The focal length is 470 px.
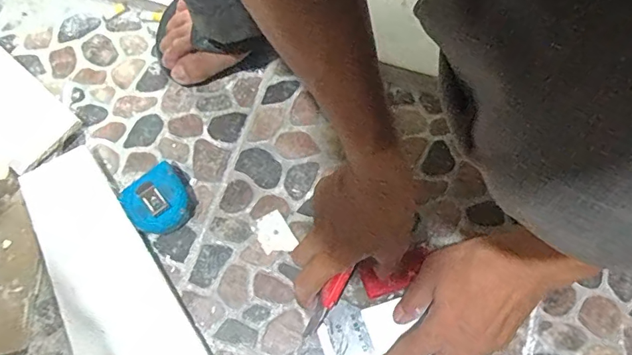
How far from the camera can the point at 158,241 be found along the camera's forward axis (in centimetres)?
47.5

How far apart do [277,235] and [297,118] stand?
0.435 feet

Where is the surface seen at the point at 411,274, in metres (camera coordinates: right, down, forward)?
(0.091, 0.093, 0.445)

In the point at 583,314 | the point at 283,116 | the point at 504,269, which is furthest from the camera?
the point at 283,116

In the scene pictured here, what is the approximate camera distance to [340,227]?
14.95 inches

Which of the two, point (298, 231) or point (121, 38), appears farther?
point (121, 38)

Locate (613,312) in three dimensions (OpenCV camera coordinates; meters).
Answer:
(0.281, 0.127, 0.434)

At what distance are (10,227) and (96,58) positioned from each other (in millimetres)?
210

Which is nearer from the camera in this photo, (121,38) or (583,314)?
(583,314)

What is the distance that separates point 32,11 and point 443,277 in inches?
22.01

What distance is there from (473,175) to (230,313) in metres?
0.280

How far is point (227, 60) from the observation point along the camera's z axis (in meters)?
0.510

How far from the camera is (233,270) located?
0.465m

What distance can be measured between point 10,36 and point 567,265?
630 millimetres

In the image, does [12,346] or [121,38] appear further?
[121,38]

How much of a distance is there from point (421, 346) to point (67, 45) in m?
0.509

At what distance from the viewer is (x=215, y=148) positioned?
0.509m

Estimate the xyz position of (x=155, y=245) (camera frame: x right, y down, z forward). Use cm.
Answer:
(-16.2, 6.9, 47.5)

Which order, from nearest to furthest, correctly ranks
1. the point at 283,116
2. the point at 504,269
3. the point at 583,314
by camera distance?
the point at 504,269 → the point at 583,314 → the point at 283,116

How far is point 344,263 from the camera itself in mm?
382

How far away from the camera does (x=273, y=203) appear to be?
48.6cm

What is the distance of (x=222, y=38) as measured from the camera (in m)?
0.447

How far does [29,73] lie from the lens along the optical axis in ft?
1.795
